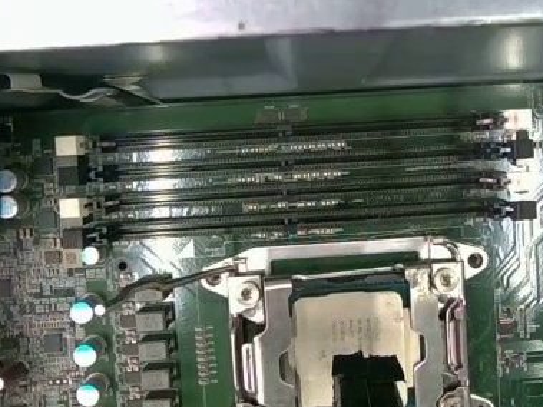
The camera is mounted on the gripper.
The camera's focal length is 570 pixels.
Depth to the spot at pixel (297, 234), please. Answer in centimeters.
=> about 20.6 cm
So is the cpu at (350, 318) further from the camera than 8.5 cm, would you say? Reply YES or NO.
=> YES
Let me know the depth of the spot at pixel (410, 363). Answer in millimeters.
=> about 202 mm
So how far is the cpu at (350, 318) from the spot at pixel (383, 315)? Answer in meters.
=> about 0.012 m
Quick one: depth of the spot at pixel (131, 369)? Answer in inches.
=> about 8.5 in
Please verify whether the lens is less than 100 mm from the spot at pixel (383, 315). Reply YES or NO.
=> NO
